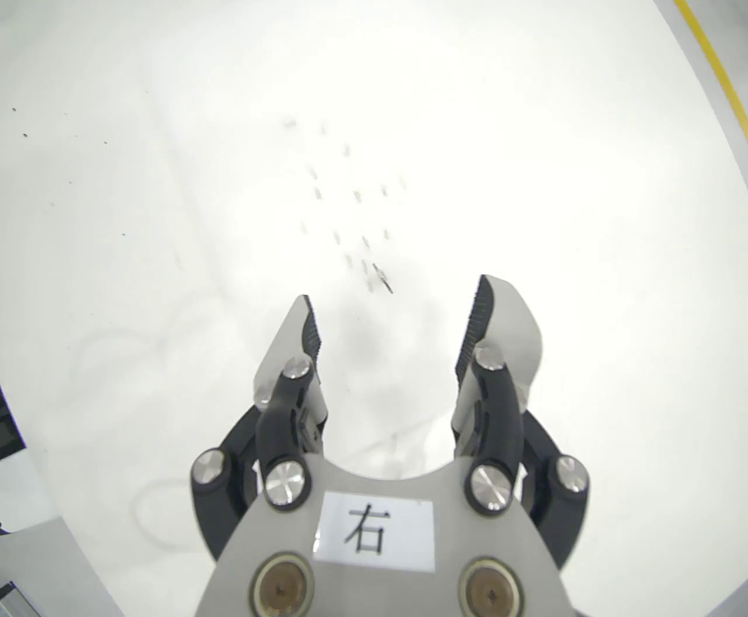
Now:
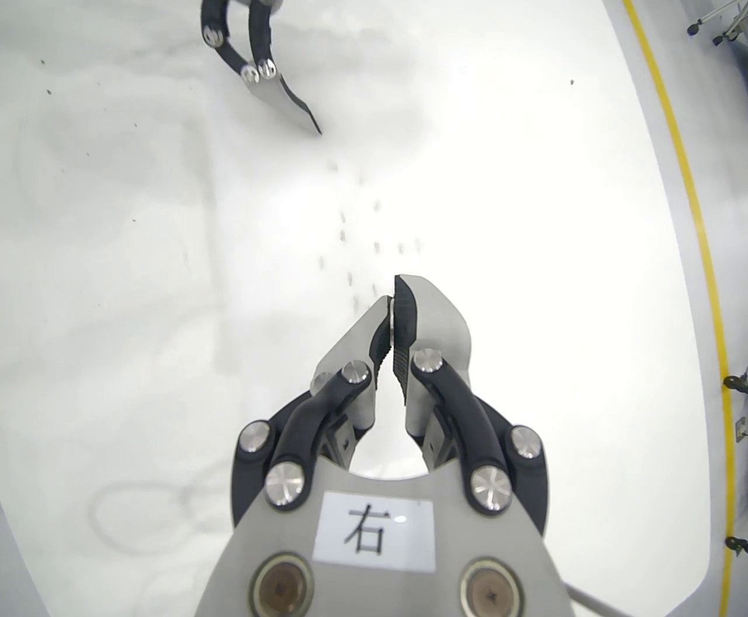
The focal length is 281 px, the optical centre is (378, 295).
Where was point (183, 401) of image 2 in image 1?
[203, 394]
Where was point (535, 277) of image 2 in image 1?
[552, 193]
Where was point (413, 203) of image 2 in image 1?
[391, 142]
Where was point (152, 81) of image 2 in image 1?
[111, 97]
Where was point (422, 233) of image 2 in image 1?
[408, 173]
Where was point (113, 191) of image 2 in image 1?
[99, 210]
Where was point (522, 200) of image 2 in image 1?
[517, 109]
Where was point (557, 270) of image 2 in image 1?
[576, 179]
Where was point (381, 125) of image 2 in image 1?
[339, 70]
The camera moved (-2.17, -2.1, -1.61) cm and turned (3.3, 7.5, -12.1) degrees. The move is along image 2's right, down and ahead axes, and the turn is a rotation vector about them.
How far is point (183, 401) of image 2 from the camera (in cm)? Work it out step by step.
In image 1: (203, 394)
Lens distortion: too large to triangulate
Depth by eye ≈ 16.8 cm
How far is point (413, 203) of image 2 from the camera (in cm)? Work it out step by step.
In image 1: (391, 142)
Lens distortion: small
With the camera's turn undone = (391, 142) rotated by (-3.3, -7.5, 12.1) degrees = (384, 165)
Disparity in y = 165 - 203 = -38 px
Pixels from centre = 165 - 295 = -130 px
Depth = (focal length × move down - pixels from centre × move ahead) / disparity = (281 × (-2.1) - (-130) × (-1.61)) / (-38) = (-590.1 - 209.3) / (-38) = -799.4 / (-38) = 21.0 cm
